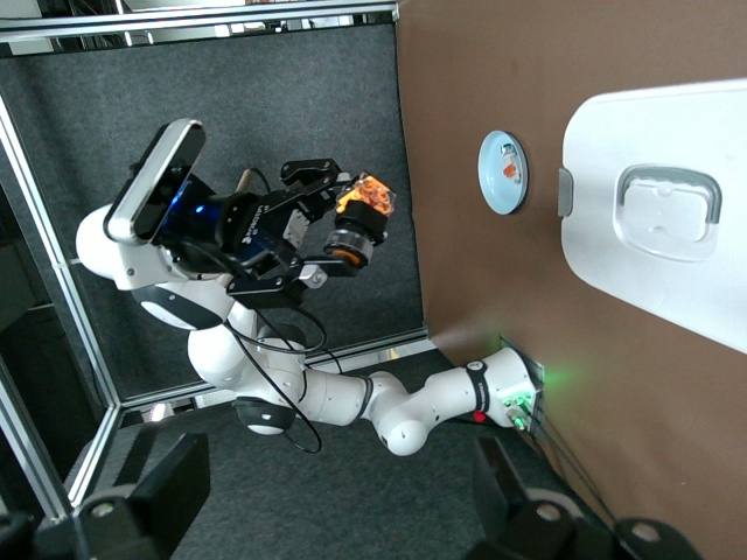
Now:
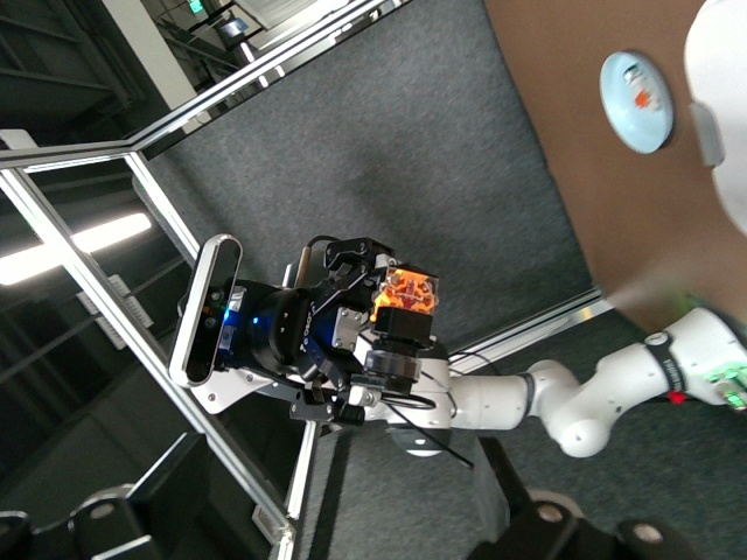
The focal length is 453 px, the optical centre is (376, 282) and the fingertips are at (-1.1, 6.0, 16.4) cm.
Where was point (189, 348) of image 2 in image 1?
[144, 202]
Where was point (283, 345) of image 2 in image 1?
[226, 234]
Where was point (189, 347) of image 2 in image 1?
[144, 201]
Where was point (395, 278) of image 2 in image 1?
[366, 183]
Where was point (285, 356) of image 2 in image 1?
[225, 245]
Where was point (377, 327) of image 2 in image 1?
[345, 214]
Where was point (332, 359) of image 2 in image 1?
[285, 245]
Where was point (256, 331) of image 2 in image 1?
[196, 219]
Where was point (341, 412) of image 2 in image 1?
[289, 286]
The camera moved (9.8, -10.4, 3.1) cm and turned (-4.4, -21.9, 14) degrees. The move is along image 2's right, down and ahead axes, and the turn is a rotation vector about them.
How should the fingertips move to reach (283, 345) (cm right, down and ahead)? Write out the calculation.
Same point in image 1: (226, 234)
Lens distortion: small
With the camera's turn undone = (226, 234) rotated by (4.4, 21.9, -14) degrees = (391, 217)
Disparity in y = 217 - 345 = -128 px
Pixels from centre = 217 - 282 = -65 px
Depth = (focal length * move down - pixels from centre * move ahead) / disparity = (453 * (-10.4) - (-65) * 3.1) / (-128) = (-4711.2 - (-201.5)) / (-128) = -4509.7 / (-128) = 35.2 cm
Right of the camera = (x - centre x) * depth / focal length = (283 - 376) * 35.2 / 453 = -7.2 cm
Down from the camera = (y - centre y) * depth / focal length = (345 - 282) * 35.2 / 453 = 4.9 cm
From the fingertips = (right, down, depth) - fingertips = (-7.2, 4.9, 35.2) - (-1.1, 6.0, 16.4) = (-6.1, -1.1, 18.8) cm
Between the fingers? no
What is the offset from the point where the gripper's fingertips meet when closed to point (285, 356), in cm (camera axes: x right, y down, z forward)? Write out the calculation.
Same point in image 1: (225, 245)
Lens distortion: small
With the camera's turn undone = (225, 245) rotated by (4.4, 21.9, -14) degrees = (393, 228)
Disparity in y = 228 - 356 = -128 px
Pixels from centre = 228 - 282 = -54 px
Depth = (focal length * move down - pixels from centre * move ahead) / disparity = (453 * (-10.4) - (-54) * 3.1) / (-128) = (-4711.2 - (-167.4)) / (-128) = -4543.8 / (-128) = 35.5 cm
Right of the camera = (x - centre x) * depth / focal length = (285 - 376) * 35.5 / 453 = -7.1 cm
Down from the camera = (y - centre y) * depth / focal length = (356 - 282) * 35.5 / 453 = 5.8 cm
From the fingertips = (right, down, depth) - fingertips = (-7.1, 5.8, 35.5) - (-1.1, 6.0, 16.4) = (-6.0, -0.2, 19.1) cm
Between the fingers? no
